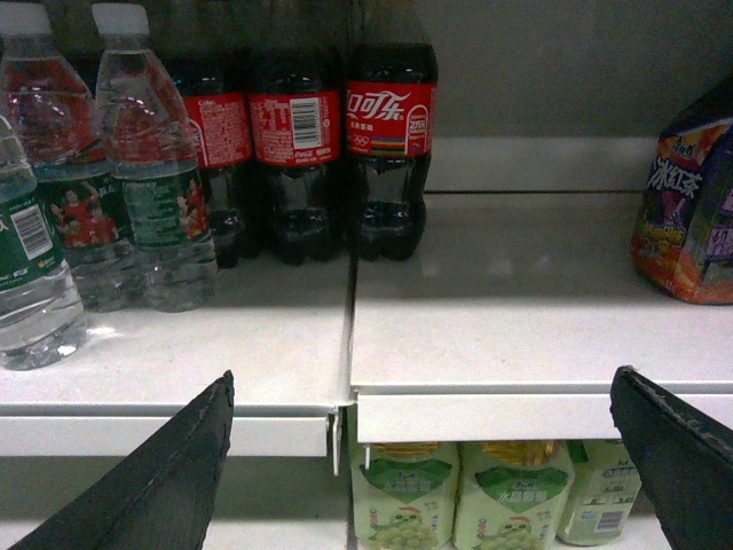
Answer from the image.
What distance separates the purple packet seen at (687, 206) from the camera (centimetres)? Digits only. 35.6
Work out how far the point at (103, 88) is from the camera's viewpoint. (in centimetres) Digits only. 30.9
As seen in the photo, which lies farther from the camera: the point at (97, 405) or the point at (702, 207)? point at (702, 207)
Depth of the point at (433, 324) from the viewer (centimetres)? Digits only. 35.3
